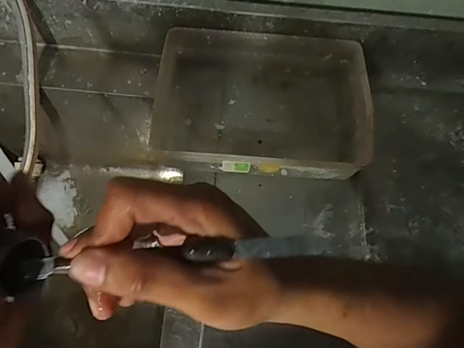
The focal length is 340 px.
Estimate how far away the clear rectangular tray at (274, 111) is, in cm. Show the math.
Opposite edges: (154, 95), (373, 111)
True span ≈ 30.0 cm
Span in pixels = √((373 − 154)² + (111 − 95)²) = 220 px
Distance from the camera = focal length × true span ÷ span in pixels = 340 × 30.0 ÷ 220 = 46.4 cm
